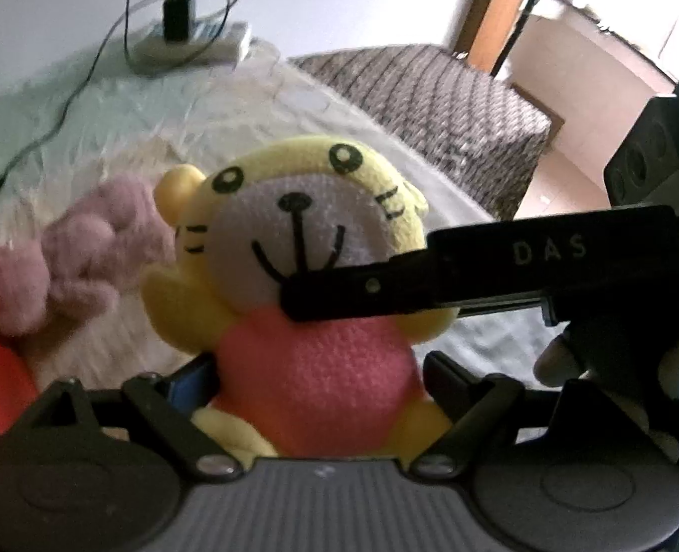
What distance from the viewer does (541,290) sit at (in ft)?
0.268

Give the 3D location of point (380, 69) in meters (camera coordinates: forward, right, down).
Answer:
(0.777, 0.101, -0.483)

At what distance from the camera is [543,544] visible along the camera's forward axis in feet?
0.118

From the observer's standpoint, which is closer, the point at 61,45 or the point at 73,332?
the point at 73,332

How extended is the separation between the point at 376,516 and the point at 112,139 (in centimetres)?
39.9

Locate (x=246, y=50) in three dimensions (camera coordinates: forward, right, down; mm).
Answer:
(445, -129, -318)

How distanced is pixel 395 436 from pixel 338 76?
2.480ft

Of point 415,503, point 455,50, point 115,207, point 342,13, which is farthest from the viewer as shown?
point 455,50

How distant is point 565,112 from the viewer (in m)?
1.819

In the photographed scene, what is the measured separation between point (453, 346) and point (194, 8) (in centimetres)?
50.1

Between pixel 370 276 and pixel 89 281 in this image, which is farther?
pixel 89 281

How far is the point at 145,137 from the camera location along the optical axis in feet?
1.056

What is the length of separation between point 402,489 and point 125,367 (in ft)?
0.690

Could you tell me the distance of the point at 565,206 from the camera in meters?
1.731

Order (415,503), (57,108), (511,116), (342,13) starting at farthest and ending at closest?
(511,116)
(342,13)
(57,108)
(415,503)

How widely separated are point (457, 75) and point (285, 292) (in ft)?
3.242

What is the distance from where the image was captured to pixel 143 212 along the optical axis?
24.3 cm

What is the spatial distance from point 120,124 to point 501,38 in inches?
55.68

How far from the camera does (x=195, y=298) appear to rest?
137 mm

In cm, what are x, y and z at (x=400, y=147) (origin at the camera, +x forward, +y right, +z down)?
(38.5, 6.8, -13.9)

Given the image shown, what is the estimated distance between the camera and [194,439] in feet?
0.214

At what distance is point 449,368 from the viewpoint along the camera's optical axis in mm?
126

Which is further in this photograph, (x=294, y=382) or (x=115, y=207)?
(x=115, y=207)
